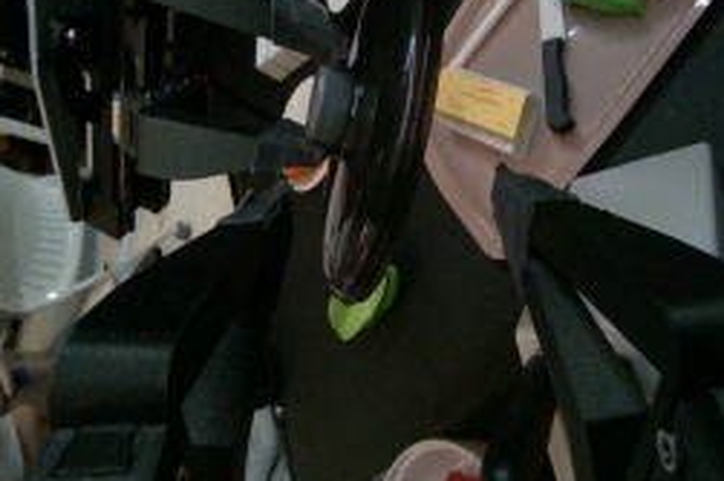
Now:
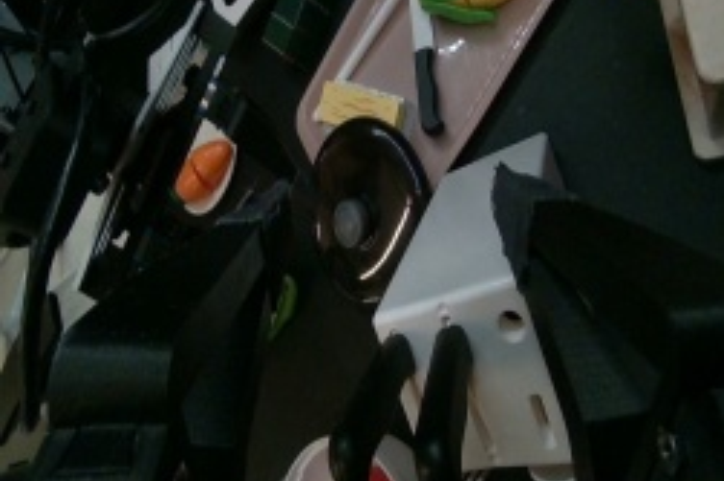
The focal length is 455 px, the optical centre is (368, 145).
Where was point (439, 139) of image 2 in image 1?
[568, 138]
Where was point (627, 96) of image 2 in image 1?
out of view
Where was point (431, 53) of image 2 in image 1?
[561, 43]
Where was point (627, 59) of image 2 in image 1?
out of view
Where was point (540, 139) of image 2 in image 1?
[701, 150]
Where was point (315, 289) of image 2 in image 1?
[420, 282]
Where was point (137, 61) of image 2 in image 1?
[243, 37]
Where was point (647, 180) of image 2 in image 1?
out of view
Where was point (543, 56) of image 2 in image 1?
[704, 53]
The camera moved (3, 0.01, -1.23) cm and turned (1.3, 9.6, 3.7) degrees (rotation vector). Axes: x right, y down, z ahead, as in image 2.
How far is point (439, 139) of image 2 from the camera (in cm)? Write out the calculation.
Same point in image 1: (568, 138)
Lens distortion: small
With the camera's turn undone = (568, 138) rotated by (-1.3, -9.6, -3.7) degrees = (482, 139)
Shift in x = 482 - 439 = 43 px
Pixels from centre = 482 - 368 = 114 px
Depth = (focal length · move right - pixels from centre · move ahead) / shift = (455 · 3 - 114 · (-1.23)) / 43 = (1365 - (-140.22)) / 43 = 1505.22 / 43 = 35.0 cm
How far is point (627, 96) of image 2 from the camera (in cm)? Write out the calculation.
Same point in image 1: out of view, so can't triangulate
Depth ≈ 27.6 cm
